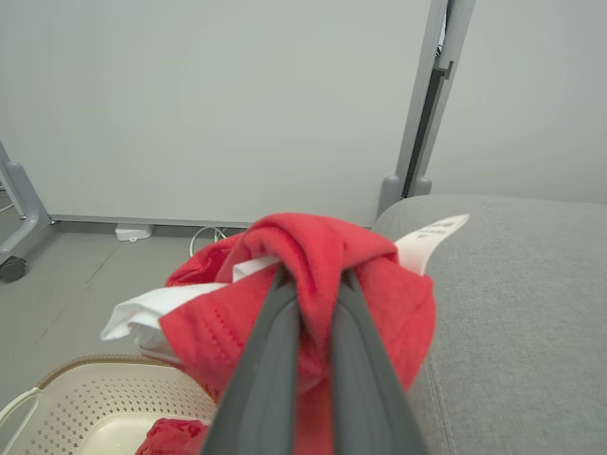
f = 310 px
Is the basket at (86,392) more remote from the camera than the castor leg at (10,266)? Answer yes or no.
no
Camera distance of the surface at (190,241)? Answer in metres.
0.894 m
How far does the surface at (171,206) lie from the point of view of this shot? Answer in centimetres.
82.0 cm
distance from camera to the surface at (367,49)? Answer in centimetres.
57.3 cm
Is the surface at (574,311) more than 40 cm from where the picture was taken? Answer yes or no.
no
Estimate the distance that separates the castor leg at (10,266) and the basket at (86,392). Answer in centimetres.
50.0 cm
